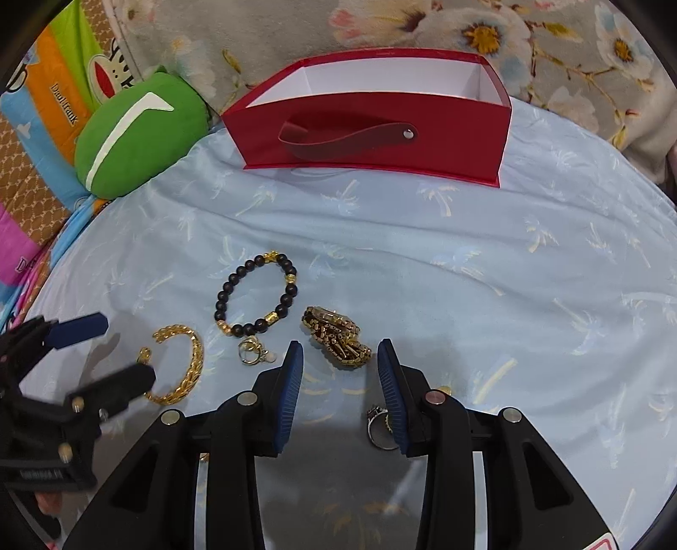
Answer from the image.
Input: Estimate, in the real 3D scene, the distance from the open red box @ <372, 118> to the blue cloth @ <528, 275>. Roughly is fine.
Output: Around 19 cm, point to point.
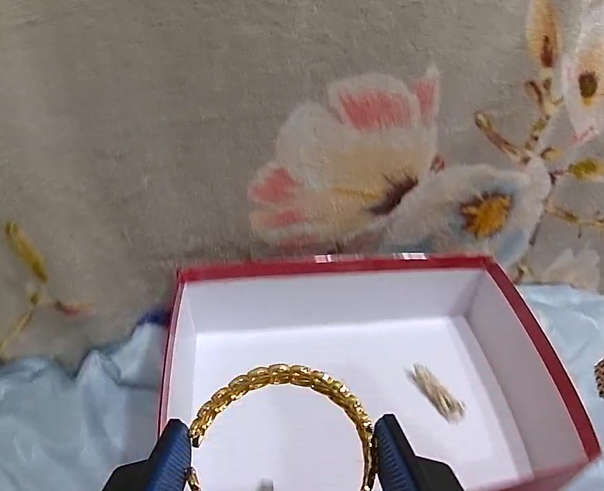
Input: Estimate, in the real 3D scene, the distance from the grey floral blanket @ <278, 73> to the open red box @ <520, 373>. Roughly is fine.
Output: Around 34 cm, point to point.
